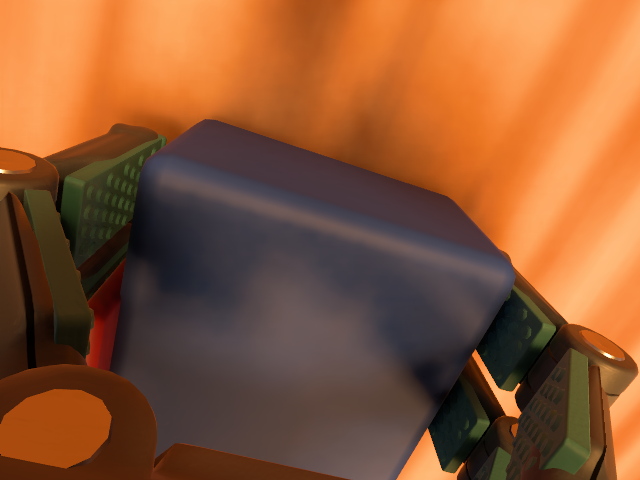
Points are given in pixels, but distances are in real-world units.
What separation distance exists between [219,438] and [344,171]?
0.271ft

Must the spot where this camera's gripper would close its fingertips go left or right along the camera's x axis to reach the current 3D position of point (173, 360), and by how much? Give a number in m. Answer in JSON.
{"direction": "left", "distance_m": 0.030}

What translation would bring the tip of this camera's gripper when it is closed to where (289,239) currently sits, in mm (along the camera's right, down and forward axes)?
(0, -10, -37)

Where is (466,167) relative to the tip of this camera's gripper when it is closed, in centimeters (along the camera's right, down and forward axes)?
(5.6, -3.4, 1.4)

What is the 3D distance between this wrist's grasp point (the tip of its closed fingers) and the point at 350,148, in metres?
0.044

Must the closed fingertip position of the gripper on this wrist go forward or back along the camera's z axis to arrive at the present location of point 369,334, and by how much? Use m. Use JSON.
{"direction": "back", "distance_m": 0.026}

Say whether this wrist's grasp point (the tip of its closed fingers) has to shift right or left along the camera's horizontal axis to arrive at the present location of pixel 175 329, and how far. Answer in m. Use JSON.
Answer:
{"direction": "left", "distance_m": 0.028}

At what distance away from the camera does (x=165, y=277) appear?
0.311 feet

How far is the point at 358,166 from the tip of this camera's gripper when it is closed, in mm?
41

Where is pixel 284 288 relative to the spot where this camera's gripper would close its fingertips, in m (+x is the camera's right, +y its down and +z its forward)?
(-0.002, 0.001, -0.032)

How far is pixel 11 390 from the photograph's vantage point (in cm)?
3.6

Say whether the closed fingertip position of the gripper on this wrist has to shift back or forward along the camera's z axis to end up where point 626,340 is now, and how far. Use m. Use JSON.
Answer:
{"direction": "forward", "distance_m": 0.046}

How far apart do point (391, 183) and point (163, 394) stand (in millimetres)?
87

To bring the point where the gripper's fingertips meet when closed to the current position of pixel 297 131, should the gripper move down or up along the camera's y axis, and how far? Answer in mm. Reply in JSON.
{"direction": "up", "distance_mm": 45}

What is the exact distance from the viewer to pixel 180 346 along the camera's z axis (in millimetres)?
103

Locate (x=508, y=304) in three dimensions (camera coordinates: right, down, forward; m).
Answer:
(0.047, 0.016, 0.106)

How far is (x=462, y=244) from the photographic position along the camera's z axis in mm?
99

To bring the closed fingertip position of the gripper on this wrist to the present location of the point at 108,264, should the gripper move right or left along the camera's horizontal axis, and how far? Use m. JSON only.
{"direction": "left", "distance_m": 0.048}

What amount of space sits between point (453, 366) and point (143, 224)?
82 millimetres

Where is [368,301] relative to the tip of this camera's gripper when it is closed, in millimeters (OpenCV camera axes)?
(18, 5, -30)
